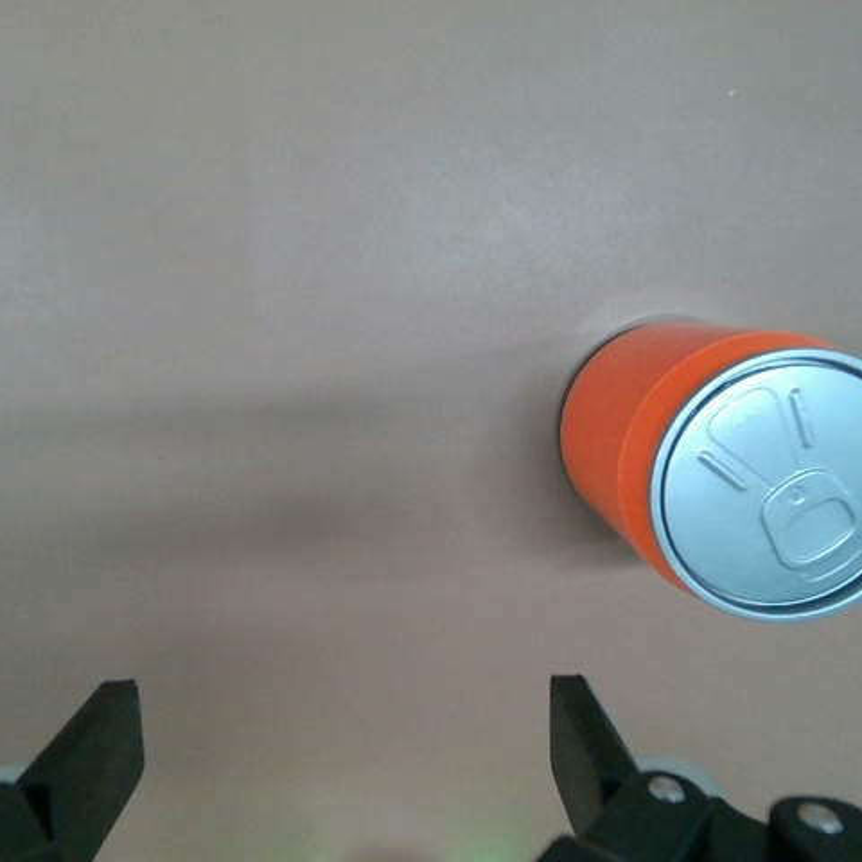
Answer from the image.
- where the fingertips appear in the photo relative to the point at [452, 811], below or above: above
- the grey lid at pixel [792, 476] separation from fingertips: 33.8 cm
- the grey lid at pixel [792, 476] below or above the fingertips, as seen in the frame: above
